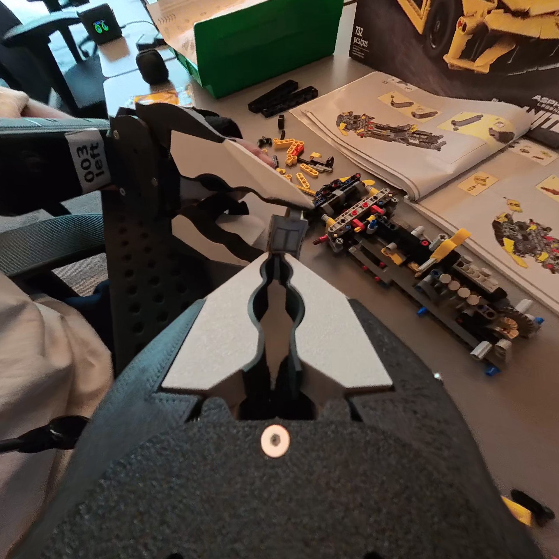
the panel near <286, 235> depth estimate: 149 mm.
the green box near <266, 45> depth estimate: 401 mm.
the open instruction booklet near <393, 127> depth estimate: 342 mm.
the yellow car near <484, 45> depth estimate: 299 mm.
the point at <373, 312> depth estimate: 223 mm.
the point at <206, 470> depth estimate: 45 mm.
